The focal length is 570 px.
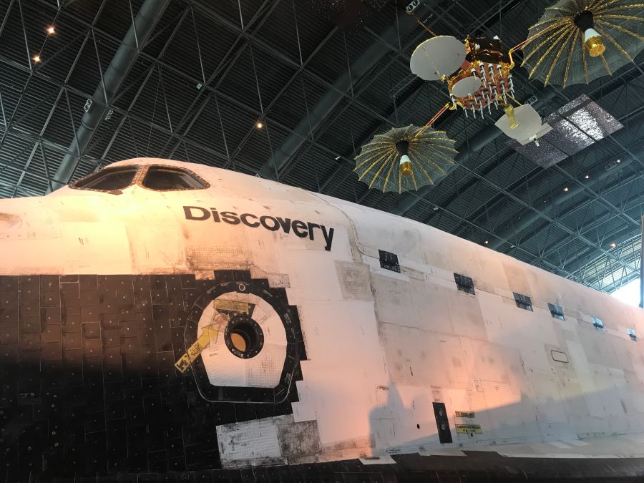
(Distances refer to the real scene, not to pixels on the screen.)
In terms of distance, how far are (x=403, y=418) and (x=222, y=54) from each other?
13268 millimetres

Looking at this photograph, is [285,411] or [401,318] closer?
[285,411]

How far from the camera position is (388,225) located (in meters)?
6.50

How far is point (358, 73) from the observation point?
650 inches

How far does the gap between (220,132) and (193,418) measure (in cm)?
1513

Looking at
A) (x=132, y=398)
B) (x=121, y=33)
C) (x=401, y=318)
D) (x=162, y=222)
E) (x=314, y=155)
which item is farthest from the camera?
(x=314, y=155)

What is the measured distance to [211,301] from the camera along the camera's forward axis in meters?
4.50

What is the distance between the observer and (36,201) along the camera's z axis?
15.0ft

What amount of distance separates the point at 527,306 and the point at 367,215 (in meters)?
2.76

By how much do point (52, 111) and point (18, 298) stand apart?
14.9 m

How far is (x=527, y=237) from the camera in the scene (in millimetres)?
28453

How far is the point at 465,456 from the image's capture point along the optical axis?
5.11m

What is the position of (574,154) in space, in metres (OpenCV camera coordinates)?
(10.38, -3.55, 23.44)

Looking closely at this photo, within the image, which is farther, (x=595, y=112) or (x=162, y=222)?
(x=595, y=112)

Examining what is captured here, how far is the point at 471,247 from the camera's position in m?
7.39

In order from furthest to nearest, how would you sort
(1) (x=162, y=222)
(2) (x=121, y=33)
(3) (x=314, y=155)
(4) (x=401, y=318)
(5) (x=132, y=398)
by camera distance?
(3) (x=314, y=155)
(2) (x=121, y=33)
(4) (x=401, y=318)
(1) (x=162, y=222)
(5) (x=132, y=398)

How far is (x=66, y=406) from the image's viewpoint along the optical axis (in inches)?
143

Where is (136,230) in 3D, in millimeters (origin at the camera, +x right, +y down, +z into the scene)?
(-1481, -91, 4555)

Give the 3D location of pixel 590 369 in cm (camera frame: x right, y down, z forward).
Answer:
(387, 184, 822)

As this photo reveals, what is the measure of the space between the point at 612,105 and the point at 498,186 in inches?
198

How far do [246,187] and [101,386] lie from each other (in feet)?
8.96

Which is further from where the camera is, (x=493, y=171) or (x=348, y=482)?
(x=493, y=171)

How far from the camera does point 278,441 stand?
4.22 metres
